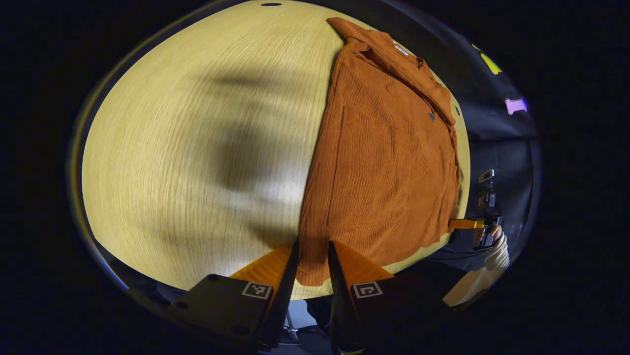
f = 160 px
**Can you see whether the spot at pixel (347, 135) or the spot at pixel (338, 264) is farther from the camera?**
the spot at pixel (347, 135)

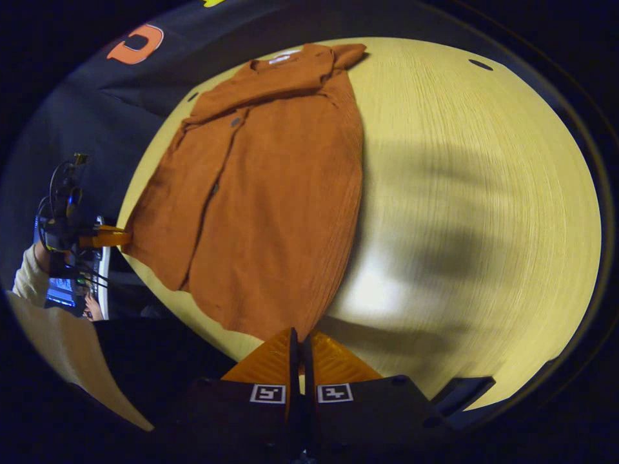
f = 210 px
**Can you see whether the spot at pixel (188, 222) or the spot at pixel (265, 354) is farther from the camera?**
the spot at pixel (188, 222)

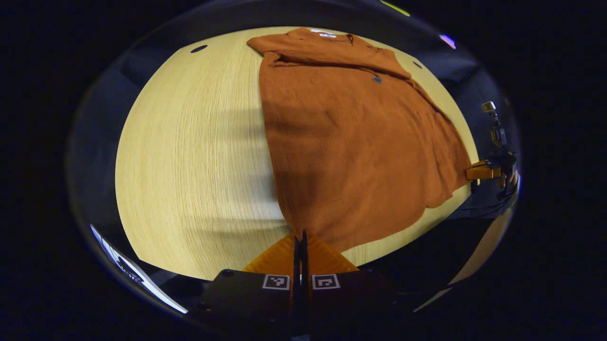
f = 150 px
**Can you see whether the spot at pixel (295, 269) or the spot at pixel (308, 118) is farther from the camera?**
the spot at pixel (308, 118)

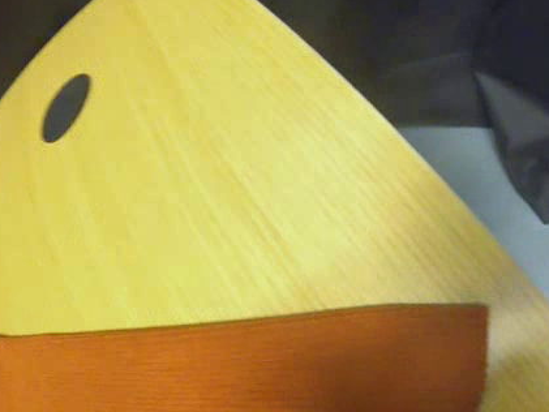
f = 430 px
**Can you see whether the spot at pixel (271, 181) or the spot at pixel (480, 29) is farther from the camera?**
the spot at pixel (480, 29)

